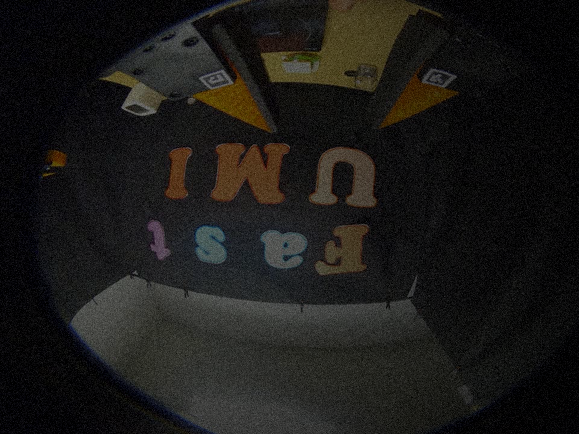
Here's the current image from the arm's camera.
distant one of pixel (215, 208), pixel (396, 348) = Pixel (396, 348)
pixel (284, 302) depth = 1049 mm
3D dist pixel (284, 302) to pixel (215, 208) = 716 mm
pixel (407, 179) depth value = 782 mm
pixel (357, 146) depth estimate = 755 mm
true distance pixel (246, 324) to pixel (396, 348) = 2210 mm
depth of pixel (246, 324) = 1957 mm
